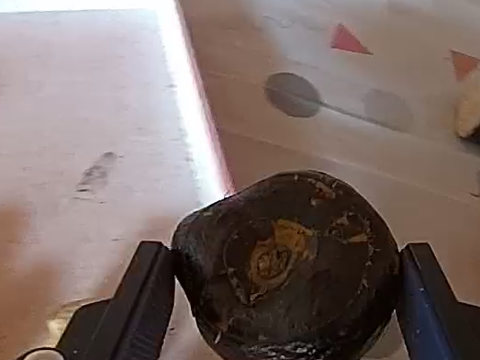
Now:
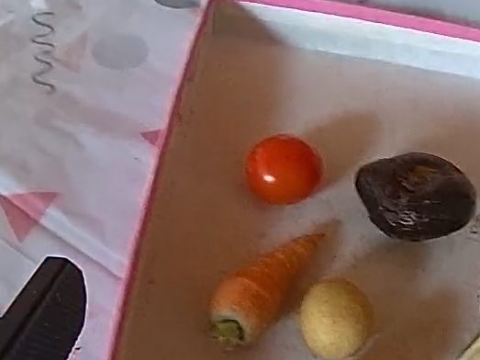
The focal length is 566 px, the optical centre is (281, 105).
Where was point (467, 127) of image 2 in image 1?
[93, 68]
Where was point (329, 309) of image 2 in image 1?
out of view
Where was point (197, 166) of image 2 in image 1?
out of view
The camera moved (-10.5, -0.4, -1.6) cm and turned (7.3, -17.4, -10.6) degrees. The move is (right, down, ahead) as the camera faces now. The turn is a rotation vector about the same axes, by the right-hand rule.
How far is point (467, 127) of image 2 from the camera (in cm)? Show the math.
In image 1: (93, 68)
Lens distortion: too large to triangulate
Estimated depth ≈ 28.6 cm
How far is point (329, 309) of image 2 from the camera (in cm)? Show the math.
In image 1: out of view, so can't triangulate
Estimated depth ≈ 17.7 cm
